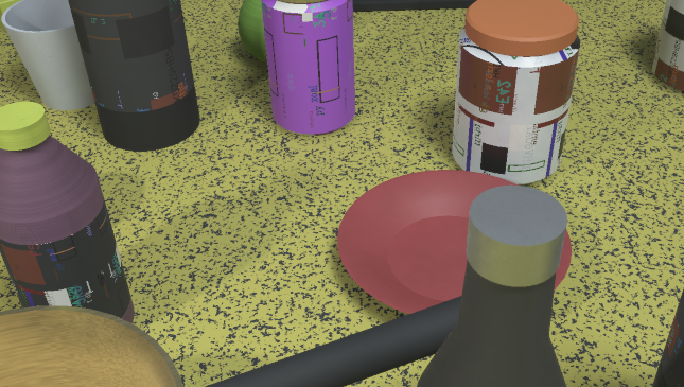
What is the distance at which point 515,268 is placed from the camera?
9.59 inches

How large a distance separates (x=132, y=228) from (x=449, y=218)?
24.3 centimetres

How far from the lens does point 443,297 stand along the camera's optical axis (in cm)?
53.9

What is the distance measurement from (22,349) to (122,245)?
176mm

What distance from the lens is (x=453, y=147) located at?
663 millimetres

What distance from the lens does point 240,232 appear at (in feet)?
1.989

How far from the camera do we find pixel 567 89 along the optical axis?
59.8 cm

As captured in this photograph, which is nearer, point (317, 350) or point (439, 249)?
point (317, 350)

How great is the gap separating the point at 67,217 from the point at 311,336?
171mm

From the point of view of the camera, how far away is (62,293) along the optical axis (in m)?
0.478

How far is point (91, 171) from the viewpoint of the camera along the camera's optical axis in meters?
0.474

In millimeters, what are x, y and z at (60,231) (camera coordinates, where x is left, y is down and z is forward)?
(159, 22, 454)

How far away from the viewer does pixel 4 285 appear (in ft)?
1.865

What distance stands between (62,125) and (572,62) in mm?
452

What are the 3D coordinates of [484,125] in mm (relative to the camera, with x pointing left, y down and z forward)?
(-108, -52, 610)

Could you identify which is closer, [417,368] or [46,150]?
[46,150]

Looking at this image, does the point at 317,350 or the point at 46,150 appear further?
the point at 46,150
